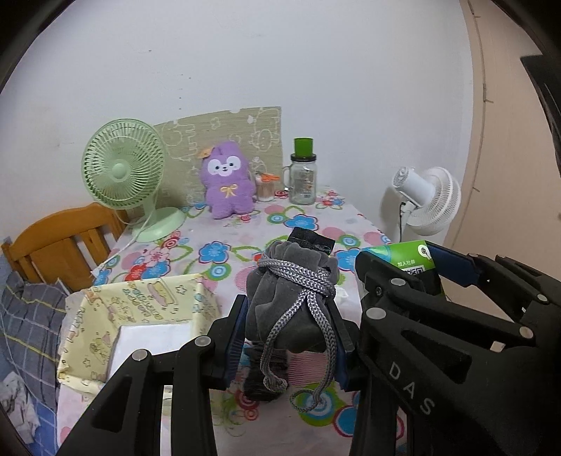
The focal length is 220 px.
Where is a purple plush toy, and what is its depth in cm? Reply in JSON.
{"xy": [228, 179], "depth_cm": 54.1}
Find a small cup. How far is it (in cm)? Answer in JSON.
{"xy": [265, 186], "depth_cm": 61.4}
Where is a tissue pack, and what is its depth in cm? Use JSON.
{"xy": [403, 260], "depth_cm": 12.3}
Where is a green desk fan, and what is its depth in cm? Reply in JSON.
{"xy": [123, 168], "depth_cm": 34.2}
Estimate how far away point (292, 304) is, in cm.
9.4
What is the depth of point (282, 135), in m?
0.622
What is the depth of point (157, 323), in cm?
27.4
